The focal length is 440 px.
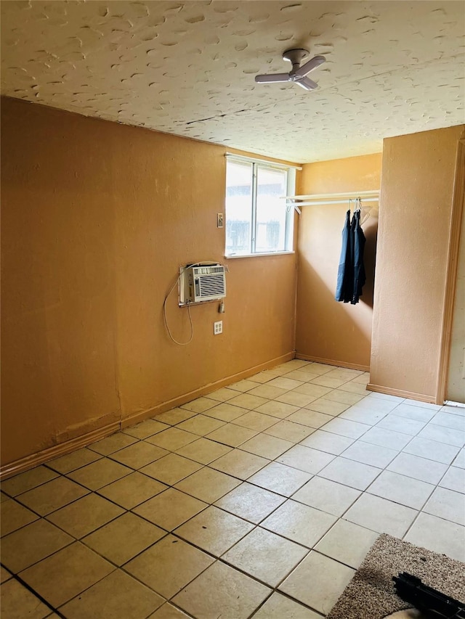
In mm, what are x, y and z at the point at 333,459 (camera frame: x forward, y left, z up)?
(2701, -622, -924)

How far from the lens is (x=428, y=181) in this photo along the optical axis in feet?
11.4

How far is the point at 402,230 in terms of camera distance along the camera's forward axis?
3.66m

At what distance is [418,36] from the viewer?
1.76 metres

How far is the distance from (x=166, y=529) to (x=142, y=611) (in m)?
0.46

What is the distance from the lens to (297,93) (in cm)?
241

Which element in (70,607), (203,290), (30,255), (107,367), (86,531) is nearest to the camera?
(70,607)

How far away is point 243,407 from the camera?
11.7 feet

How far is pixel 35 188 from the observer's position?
2484mm

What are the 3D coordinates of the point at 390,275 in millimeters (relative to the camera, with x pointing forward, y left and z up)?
(3766, -1353, 292)

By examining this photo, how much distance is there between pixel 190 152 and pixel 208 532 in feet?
8.83

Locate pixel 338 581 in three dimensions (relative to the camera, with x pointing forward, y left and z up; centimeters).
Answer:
(173, -42, -107)

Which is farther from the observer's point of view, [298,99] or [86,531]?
[298,99]

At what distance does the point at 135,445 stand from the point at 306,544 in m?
1.35

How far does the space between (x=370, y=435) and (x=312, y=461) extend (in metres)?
0.59

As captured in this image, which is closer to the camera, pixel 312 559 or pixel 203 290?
pixel 312 559

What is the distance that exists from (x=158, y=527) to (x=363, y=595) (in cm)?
94

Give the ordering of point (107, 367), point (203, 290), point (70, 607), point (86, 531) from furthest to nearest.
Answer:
1. point (203, 290)
2. point (107, 367)
3. point (86, 531)
4. point (70, 607)

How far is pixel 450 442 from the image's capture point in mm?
2951

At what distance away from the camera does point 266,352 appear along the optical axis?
459cm

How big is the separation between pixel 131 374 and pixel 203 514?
1286 mm

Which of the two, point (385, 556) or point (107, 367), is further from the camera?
point (107, 367)

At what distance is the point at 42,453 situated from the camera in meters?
2.64
